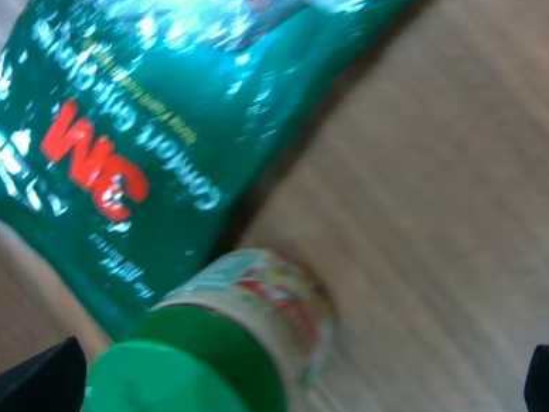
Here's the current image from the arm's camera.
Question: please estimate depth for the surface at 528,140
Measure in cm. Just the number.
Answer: 15.9

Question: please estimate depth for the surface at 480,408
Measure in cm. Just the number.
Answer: 19.2

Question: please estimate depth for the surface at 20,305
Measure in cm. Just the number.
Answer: 28.2

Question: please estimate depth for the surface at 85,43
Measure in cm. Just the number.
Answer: 19.7

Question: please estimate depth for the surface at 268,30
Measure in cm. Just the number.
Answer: 16.6

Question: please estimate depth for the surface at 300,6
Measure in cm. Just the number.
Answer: 15.8

